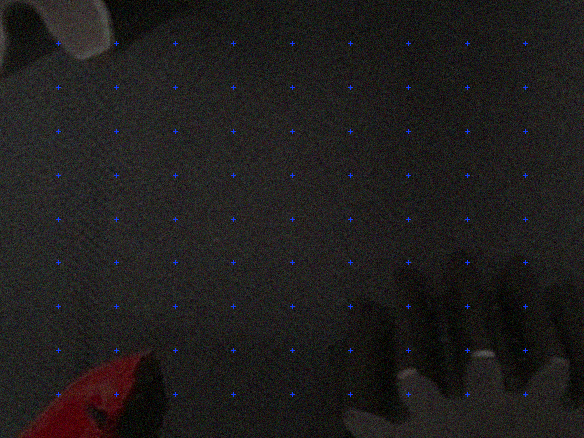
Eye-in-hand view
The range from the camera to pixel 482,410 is 8.4 centimetres.
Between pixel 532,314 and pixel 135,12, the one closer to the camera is pixel 135,12.
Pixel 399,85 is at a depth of 9.4 centimetres.
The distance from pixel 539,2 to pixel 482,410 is 5.0 centimetres.
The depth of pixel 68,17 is 6.5 centimetres.
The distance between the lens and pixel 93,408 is 8.6 centimetres.
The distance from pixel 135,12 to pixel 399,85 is 3.8 centimetres.
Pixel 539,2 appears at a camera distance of 8.8 centimetres.
